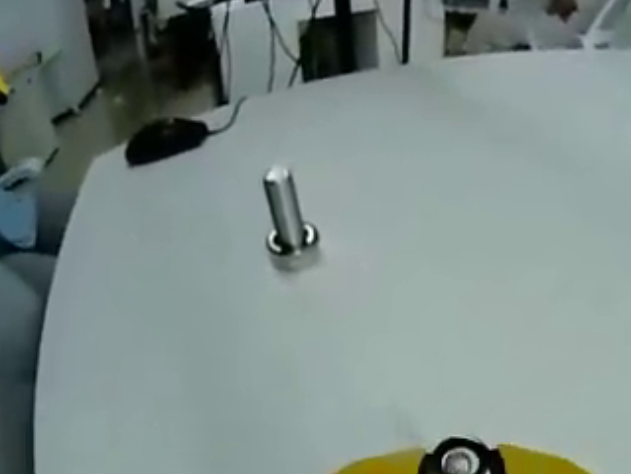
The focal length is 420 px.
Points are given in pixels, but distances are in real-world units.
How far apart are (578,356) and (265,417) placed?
0.570ft

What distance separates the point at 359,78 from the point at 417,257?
15.82 inches

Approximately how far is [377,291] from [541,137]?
27.0cm

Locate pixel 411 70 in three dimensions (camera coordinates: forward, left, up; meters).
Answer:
(0.596, -0.134, 0.259)

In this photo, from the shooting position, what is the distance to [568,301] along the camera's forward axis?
0.713ft

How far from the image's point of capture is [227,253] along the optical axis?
0.314 meters

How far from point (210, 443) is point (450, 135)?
0.356 meters

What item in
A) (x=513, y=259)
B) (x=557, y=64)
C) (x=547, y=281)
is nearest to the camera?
(x=547, y=281)

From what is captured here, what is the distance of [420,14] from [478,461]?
7.357ft

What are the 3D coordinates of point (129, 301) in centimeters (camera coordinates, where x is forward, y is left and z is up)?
(29.5, 14.7, -4.4)

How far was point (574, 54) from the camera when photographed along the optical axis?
0.645m

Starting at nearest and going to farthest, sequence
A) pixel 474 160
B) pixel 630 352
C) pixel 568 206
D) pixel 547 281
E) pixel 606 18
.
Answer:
pixel 630 352, pixel 547 281, pixel 568 206, pixel 474 160, pixel 606 18

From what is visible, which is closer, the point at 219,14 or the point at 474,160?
the point at 474,160

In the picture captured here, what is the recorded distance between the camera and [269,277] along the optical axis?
28.5 cm

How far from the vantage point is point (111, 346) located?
0.863 feet

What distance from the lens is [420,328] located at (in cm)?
22.7

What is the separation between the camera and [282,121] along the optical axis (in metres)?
0.495

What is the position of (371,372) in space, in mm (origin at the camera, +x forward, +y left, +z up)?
(212, -28, -71)

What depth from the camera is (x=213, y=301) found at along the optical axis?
0.908 feet

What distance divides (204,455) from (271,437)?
3.9cm

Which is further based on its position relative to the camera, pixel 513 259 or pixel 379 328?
pixel 513 259

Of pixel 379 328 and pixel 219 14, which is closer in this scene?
pixel 379 328

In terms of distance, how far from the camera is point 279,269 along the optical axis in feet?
0.949
